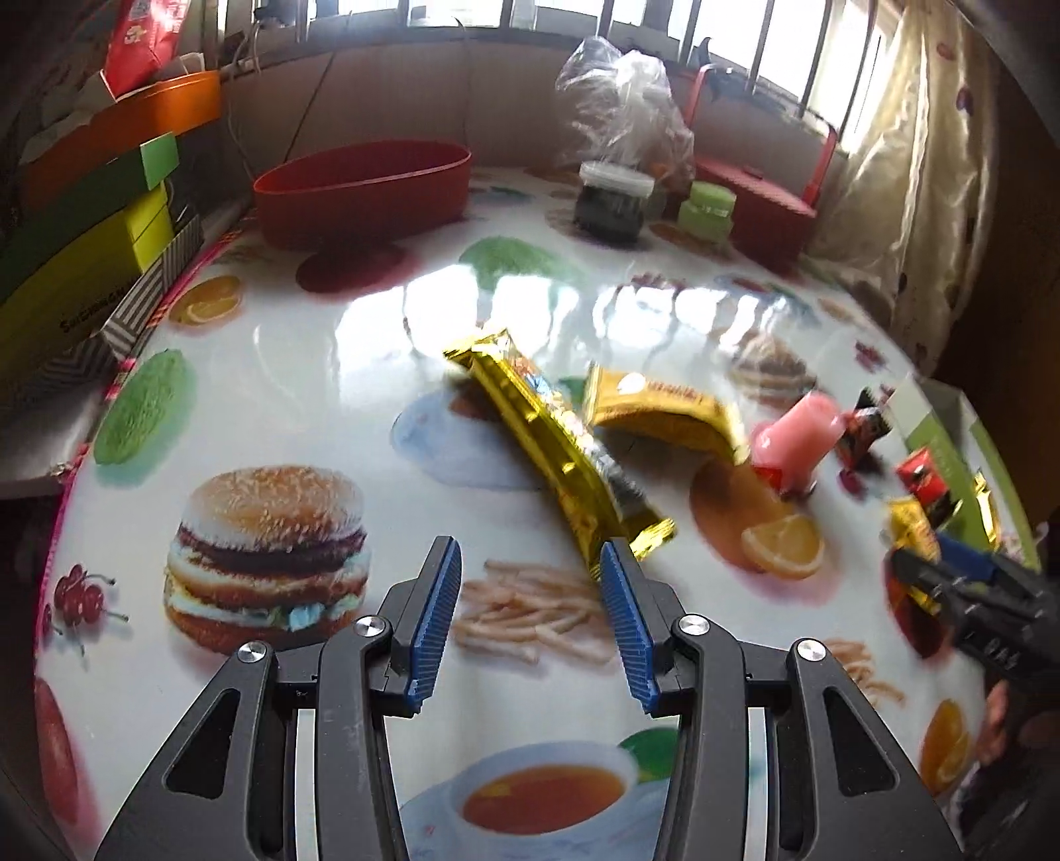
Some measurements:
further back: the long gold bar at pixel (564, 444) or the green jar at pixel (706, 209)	the green jar
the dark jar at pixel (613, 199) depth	30.6 centimeters
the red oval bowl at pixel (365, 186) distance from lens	23.6 centimeters
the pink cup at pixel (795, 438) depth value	16.3 centimeters
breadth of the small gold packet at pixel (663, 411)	2.7 centimeters
